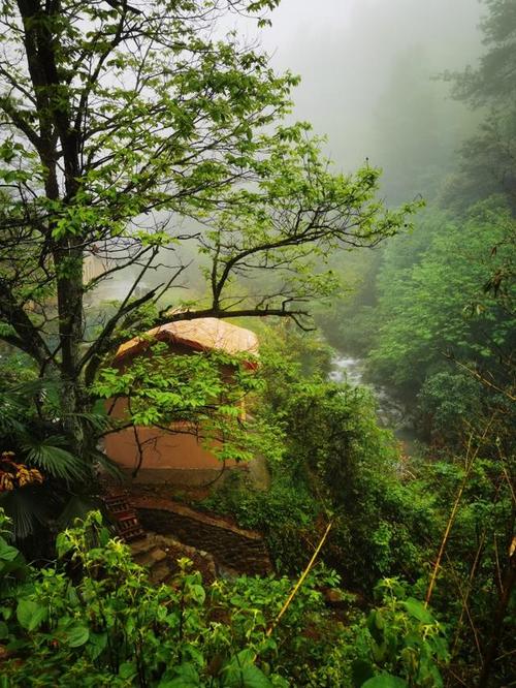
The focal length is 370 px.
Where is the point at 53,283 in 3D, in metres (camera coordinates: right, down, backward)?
(-3.28, -0.97, -5.96)

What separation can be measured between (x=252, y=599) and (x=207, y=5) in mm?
6805

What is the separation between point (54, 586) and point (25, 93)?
238 inches

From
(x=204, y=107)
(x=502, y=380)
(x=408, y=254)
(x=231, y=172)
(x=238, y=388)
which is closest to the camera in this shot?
(x=204, y=107)

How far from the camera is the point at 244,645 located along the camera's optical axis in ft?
6.97

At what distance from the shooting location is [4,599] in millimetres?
1626

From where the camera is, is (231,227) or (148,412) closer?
(148,412)

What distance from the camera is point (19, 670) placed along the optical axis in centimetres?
129

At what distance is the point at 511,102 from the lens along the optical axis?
2434cm

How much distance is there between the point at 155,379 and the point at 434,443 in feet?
46.8

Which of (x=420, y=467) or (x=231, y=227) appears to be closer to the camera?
(x=231, y=227)

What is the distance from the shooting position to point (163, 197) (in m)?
5.15

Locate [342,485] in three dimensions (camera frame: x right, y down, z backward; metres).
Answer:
(2.08, 3.49, -9.23)

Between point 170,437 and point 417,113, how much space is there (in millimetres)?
66044

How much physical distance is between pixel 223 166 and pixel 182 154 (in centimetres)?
64

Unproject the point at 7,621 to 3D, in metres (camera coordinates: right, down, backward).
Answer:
(-1.13, 1.25, -1.67)

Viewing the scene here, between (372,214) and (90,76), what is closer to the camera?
(90,76)

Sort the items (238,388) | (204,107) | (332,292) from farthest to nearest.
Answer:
(332,292)
(238,388)
(204,107)

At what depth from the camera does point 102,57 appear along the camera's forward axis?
4.93 metres

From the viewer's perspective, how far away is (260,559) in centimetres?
768

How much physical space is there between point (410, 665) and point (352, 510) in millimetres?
8315

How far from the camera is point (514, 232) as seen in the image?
10.9 metres

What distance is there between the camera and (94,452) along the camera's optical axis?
19.4 feet
